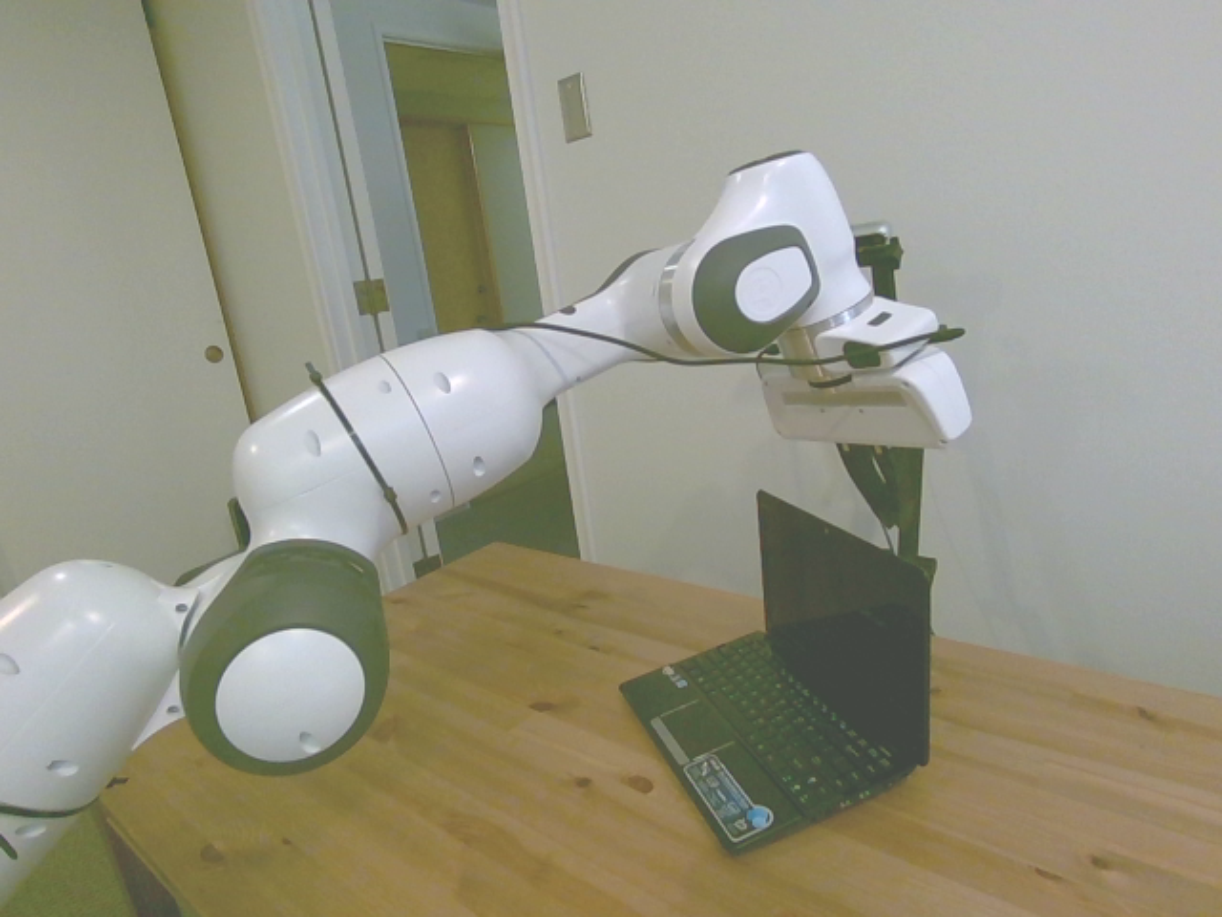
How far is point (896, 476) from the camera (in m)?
0.647
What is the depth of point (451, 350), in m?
0.454
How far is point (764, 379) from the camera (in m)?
0.706
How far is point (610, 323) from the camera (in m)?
0.622
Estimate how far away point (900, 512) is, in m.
0.669
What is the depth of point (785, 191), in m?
0.552
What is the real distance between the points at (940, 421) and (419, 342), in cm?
38.4
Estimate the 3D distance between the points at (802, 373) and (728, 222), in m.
0.146
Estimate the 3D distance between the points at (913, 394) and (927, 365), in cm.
2.3
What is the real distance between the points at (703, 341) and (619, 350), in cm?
10.4
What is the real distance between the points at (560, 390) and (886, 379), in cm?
25.5
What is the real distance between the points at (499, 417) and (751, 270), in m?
0.211
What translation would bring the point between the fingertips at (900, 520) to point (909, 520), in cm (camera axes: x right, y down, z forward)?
0.1, -0.2, -1.9
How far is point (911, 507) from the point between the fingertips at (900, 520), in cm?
2.6
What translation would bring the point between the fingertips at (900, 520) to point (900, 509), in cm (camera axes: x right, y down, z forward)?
-1.0, -1.2, -2.5
